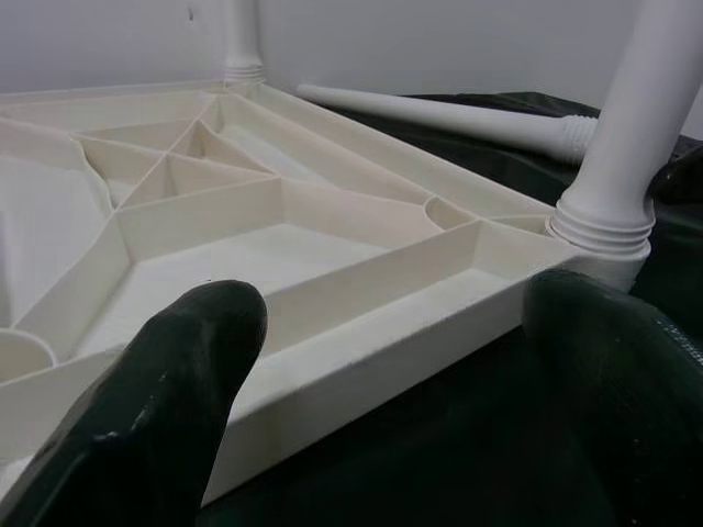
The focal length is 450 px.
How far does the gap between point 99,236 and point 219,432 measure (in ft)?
0.531

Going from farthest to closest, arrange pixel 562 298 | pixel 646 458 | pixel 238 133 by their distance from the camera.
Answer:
pixel 238 133, pixel 562 298, pixel 646 458

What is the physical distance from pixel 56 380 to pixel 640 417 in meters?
0.137

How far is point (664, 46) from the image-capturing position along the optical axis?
7.32 inches

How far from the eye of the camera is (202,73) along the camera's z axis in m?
0.561

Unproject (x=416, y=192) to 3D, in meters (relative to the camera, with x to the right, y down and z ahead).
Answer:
(0.041, -0.046, 0.287)

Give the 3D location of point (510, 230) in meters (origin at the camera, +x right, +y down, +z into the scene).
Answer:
(0.079, -0.016, 0.218)

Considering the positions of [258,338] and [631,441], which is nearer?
[631,441]

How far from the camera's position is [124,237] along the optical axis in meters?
0.224

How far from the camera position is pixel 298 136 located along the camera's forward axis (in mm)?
398

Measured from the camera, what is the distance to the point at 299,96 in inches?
24.38

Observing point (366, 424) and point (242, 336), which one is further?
point (366, 424)

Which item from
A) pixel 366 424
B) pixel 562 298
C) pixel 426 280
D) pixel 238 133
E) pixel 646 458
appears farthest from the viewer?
pixel 238 133

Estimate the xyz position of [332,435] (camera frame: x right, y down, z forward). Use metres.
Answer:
(-0.008, 0.062, 0.153)

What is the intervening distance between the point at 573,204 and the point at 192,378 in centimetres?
21.6

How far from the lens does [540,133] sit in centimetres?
44.4

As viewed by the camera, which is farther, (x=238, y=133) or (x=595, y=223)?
(x=238, y=133)

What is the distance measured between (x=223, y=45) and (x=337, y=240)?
0.423 meters

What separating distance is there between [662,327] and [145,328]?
8.4 centimetres

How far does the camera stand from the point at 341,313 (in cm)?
18.0

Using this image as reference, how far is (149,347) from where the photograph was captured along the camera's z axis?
6.6cm

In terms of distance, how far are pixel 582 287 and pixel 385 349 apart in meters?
0.076

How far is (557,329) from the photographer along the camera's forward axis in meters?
0.085
